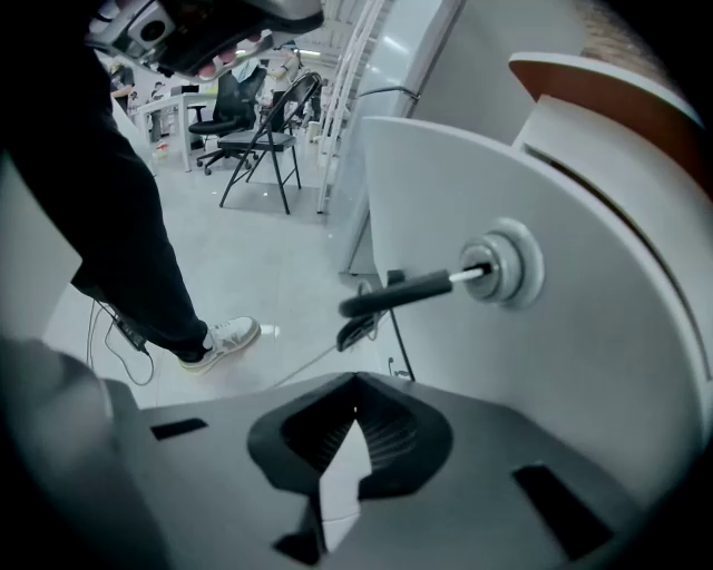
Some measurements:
| range to point x=340, y=234 | 27.1 inches |
| range to point x=362, y=248 | 25.5 inches |
| sensor-to-point x=274, y=255 distance | 29.2 inches |
| depth of point x=294, y=291 | 26.1 inches |
| point x=291, y=293 observed depth | 25.7 inches |
